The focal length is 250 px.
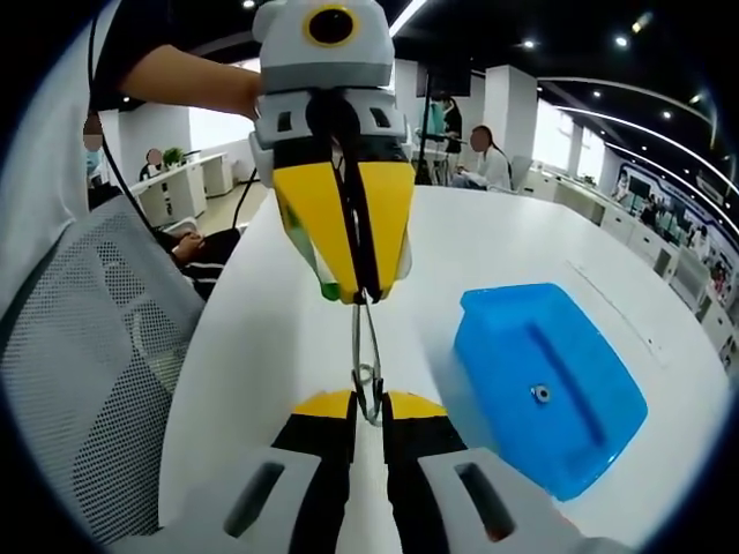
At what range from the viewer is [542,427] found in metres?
0.127

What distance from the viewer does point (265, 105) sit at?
97 millimetres

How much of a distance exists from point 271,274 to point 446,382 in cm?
22.7

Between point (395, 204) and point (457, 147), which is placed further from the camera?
point (457, 147)

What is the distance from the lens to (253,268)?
0.948 ft

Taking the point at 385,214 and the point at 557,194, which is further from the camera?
the point at 557,194

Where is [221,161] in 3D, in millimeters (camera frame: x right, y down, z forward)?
(-2343, -1888, 2927)

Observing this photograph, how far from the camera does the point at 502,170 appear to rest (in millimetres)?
1787

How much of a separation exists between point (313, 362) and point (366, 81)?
20.3 centimetres

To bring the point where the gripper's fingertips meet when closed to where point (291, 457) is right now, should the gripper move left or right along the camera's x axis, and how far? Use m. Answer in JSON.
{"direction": "left", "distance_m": 0.028}

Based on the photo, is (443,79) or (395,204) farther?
(443,79)

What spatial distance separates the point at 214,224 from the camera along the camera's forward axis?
7.448 ft

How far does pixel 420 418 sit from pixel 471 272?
255mm

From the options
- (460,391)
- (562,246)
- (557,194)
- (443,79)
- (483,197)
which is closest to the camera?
(460,391)

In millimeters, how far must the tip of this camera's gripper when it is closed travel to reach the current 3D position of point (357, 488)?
64

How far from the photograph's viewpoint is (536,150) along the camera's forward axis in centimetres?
345.1

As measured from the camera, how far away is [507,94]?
2540 millimetres

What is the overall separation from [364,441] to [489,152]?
90.55 inches

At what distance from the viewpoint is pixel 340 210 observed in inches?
3.22

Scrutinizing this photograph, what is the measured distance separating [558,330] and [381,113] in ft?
0.779

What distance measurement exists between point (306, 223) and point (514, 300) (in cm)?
19.0

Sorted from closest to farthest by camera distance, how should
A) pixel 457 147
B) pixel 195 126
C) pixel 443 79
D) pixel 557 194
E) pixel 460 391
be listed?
1. pixel 460 391
2. pixel 443 79
3. pixel 457 147
4. pixel 557 194
5. pixel 195 126

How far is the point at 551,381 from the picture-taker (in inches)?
6.30

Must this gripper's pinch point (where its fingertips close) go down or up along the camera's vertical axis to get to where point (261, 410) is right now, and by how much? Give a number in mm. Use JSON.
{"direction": "down", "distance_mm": 29}

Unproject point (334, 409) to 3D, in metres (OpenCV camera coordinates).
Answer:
(-0.015, 0.051, 0.088)

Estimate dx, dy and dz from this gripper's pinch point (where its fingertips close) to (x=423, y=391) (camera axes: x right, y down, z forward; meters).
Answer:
(0.034, 0.019, 0.040)

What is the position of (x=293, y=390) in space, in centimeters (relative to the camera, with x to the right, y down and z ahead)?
(-5.7, 8.0, 16.0)
